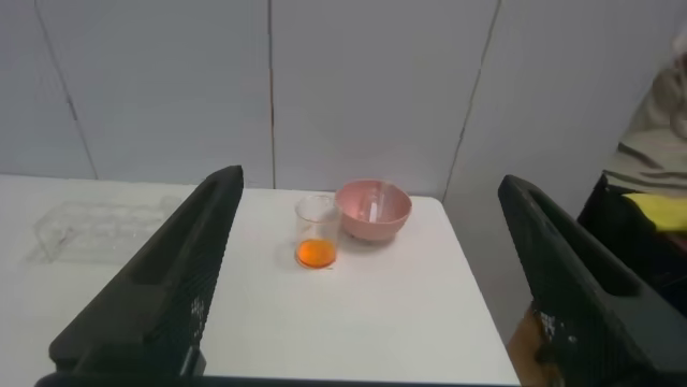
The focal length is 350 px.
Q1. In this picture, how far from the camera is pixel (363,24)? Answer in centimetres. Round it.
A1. around 62 cm

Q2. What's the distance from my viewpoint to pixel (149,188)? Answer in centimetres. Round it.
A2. around 77 cm

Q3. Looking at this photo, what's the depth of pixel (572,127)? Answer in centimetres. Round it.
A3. around 75 cm

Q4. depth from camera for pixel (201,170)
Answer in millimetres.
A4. around 772 mm

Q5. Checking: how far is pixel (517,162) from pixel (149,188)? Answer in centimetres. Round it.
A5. around 83 cm

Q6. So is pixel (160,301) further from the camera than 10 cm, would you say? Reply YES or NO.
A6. NO

